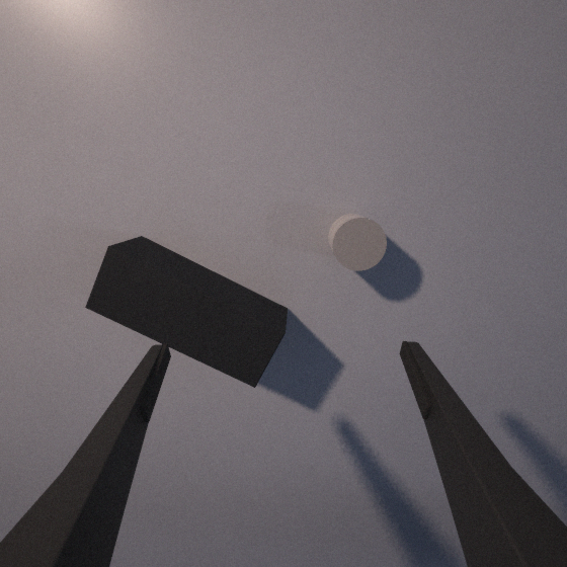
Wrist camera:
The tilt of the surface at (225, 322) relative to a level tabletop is 0 deg.
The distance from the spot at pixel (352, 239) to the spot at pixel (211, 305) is 7.9 cm.
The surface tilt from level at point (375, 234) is 0 deg.
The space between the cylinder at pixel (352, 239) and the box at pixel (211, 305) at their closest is 4.4 cm.
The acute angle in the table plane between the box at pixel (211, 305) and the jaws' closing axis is 28 deg.
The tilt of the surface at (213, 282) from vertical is 0 deg.
